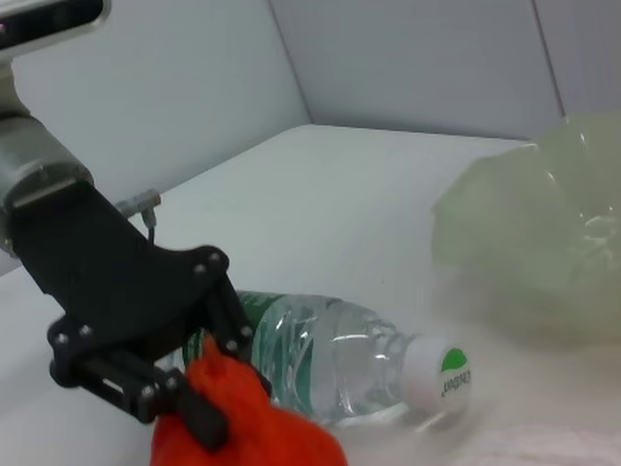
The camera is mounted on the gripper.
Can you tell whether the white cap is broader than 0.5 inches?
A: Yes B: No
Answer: A: Yes
